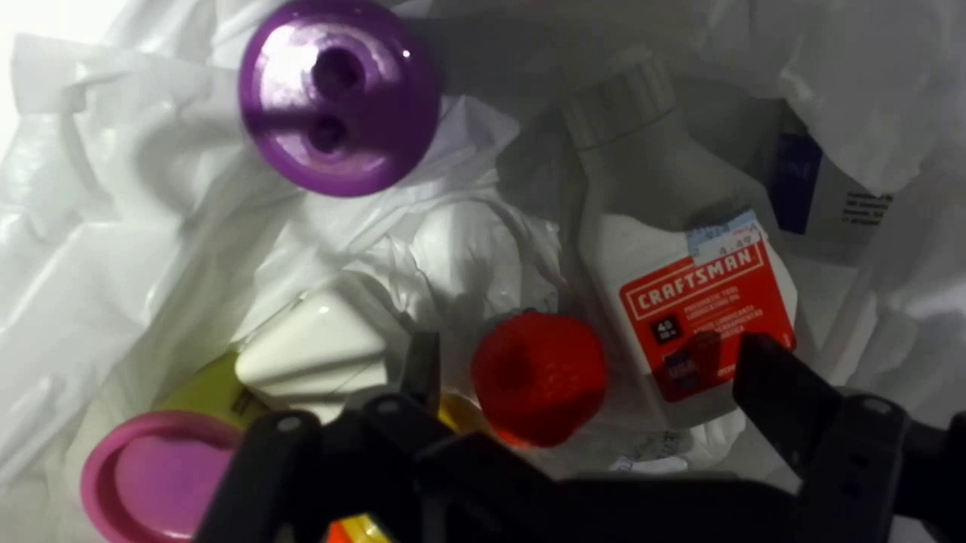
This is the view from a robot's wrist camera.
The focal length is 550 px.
- How wide is the red strawberry plush toy, so I know how far to open the claw, in metres?
- It's about 0.042 m across.
- What's the straight distance from the red strawberry plush toy located at column 539, row 381 over to the white bottle located at column 679, row 181, in metres?
- Roughly 0.072 m.
